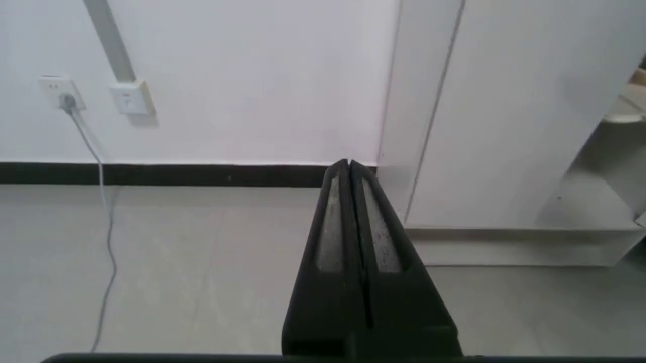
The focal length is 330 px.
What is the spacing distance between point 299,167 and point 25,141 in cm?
71.9

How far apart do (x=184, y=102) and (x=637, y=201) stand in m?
1.052

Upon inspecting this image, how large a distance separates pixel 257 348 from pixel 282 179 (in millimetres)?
455

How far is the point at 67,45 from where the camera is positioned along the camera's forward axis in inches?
27.84

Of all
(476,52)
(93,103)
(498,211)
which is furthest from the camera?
(93,103)

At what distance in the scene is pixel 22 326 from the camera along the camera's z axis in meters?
0.678

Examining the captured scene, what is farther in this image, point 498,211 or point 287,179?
point 287,179

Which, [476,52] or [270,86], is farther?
[270,86]

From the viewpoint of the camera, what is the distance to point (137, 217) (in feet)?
2.875

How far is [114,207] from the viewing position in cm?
89.8

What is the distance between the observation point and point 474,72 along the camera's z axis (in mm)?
466

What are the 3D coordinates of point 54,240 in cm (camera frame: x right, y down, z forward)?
(-66.8, 13.9, 82.1)

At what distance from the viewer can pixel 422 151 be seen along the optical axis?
560mm

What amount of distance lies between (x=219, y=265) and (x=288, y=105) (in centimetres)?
42.2

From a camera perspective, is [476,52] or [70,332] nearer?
[476,52]

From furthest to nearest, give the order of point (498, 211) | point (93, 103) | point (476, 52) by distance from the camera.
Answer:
point (93, 103) > point (498, 211) > point (476, 52)

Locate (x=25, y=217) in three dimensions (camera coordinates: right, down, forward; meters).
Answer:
(-0.780, 0.085, 0.867)

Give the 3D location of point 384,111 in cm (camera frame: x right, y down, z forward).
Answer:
(16.1, -18.6, 82.6)

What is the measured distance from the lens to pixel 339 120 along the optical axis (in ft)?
2.758

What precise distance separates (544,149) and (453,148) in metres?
0.158

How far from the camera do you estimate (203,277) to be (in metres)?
0.763

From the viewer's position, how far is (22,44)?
705mm

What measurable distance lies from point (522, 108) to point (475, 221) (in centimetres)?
26.1
